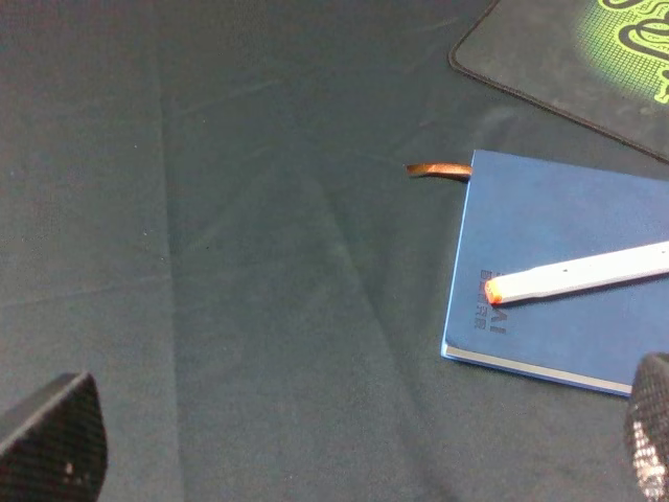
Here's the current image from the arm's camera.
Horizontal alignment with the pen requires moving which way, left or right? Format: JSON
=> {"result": "right"}
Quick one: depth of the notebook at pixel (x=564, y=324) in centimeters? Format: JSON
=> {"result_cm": 36.7}
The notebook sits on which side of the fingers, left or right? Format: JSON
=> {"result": "right"}
